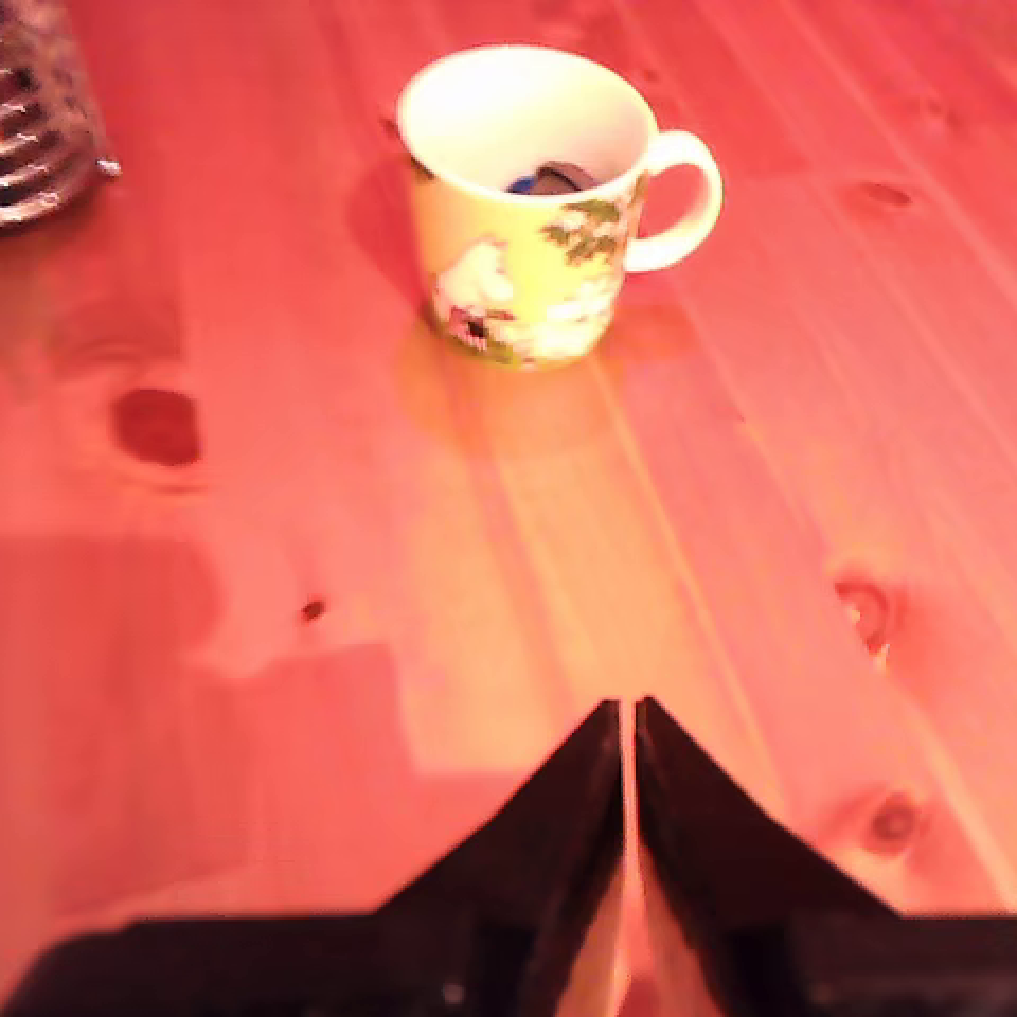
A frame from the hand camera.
**the cup at pixel (x=526, y=270), width
A: 93 mm
B: 170 mm
C: 312 mm
D: 572 mm**
A

**what depth is the cup at pixel (x=526, y=270) at
A: 144 mm
B: 303 mm**
B

